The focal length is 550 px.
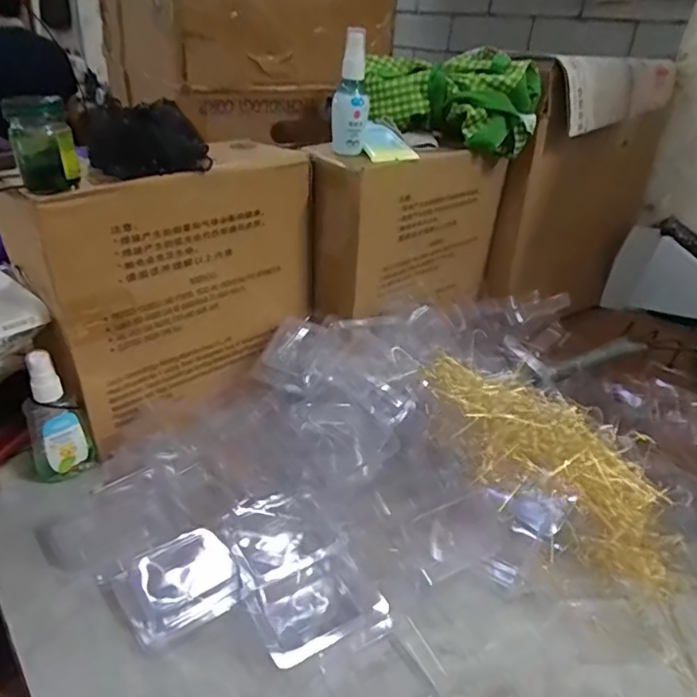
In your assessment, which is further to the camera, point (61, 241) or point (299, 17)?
point (299, 17)

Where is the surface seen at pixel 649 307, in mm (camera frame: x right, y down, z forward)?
(527, -72, 953)

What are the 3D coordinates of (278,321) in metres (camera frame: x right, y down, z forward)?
(-0.083, -0.032, 0.645)

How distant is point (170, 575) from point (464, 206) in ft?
1.784

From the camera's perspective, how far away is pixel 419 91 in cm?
67.0

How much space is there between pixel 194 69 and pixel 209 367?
40.2 cm

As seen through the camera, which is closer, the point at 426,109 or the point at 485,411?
the point at 485,411

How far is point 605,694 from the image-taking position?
38.2cm

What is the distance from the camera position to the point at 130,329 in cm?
51.8

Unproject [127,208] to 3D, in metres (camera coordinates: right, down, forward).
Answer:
(-0.190, -0.121, 0.470)

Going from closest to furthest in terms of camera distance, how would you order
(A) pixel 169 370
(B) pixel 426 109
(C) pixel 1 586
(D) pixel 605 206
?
(C) pixel 1 586, (A) pixel 169 370, (B) pixel 426 109, (D) pixel 605 206

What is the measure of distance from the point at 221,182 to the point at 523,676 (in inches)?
19.16

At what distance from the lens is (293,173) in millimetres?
581

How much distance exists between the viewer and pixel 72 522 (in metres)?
0.492

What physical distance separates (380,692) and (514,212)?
0.608m

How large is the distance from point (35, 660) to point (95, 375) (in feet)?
0.756

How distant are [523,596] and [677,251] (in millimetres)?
712

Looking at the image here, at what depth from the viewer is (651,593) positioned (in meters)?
0.452

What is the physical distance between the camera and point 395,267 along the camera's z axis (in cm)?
66.4

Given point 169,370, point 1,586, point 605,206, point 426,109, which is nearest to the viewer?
point 1,586

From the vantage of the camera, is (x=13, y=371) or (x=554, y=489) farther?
(x=13, y=371)

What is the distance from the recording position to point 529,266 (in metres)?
0.827

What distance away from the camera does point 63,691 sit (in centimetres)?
36.8
